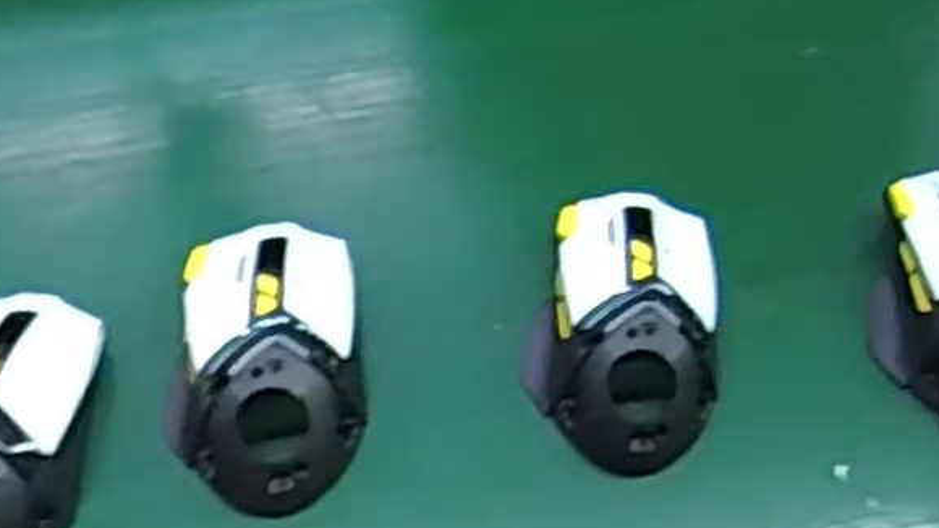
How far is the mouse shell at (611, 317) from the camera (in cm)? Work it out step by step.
Endpoints: (622, 191), (622, 477)
Real size ≈ 11.3 cm
Size in pixels = 477 − 191 = 286 px
Focal length ≈ 1240 px
Distance = focal length × real size / size in pixels = 1240 × 11.3 / 286 = 49.0 cm
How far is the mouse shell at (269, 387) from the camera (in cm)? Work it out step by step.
Endpoints: (289, 222), (264, 518)
Real size ≈ 11.4 cm
Size in pixels = √((289 − 264)² + (518 − 222)²) = 297 px
Distance = focal length × real size / size in pixels = 1240 × 11.4 / 297 = 47.6 cm
